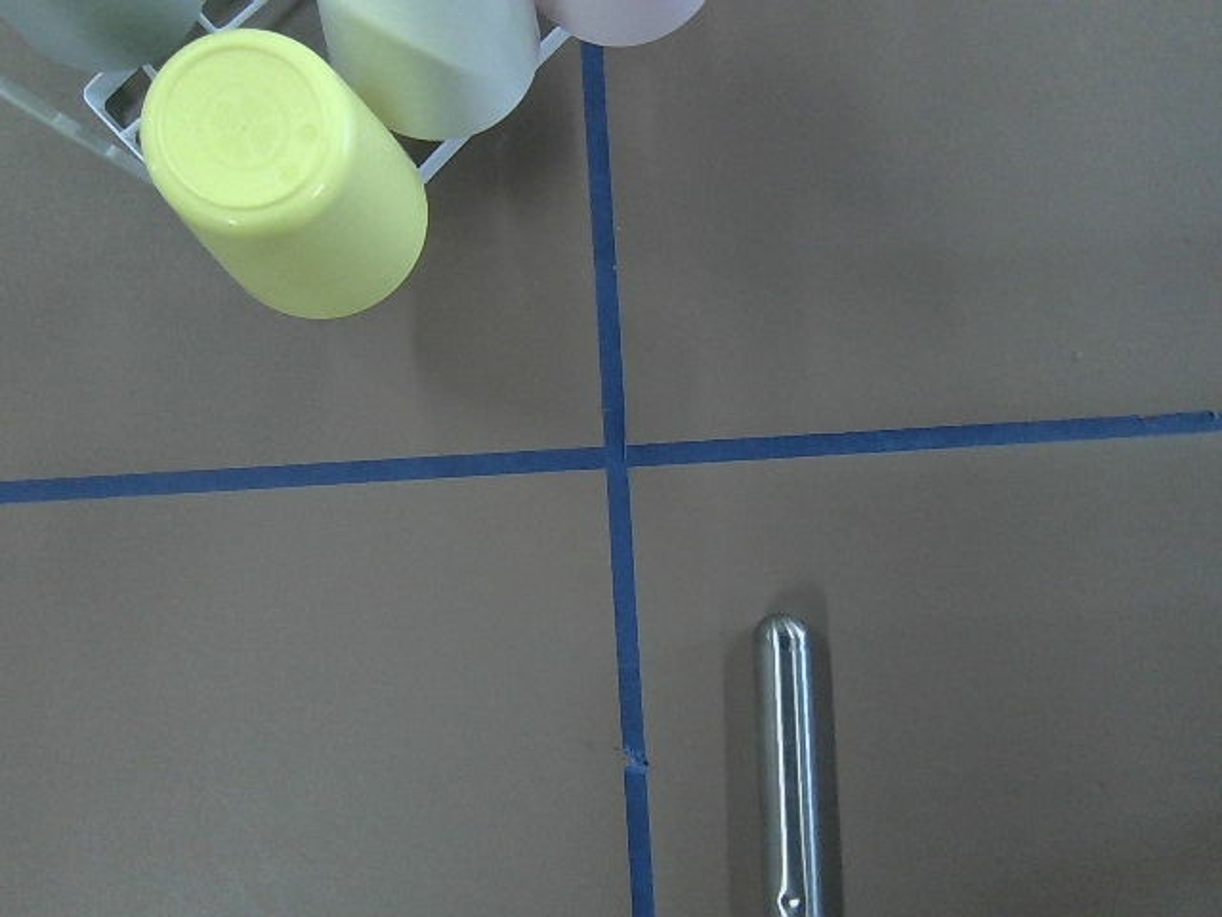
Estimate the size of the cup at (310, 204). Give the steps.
Real size ≈ 9.3 cm
Opposite edges: (176, 56), (390, 291)
Size in pixels = √((390 − 176)² + (291 − 56)²) = 318 px
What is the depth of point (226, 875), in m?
0.395
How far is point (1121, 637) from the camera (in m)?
0.392
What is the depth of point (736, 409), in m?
0.393
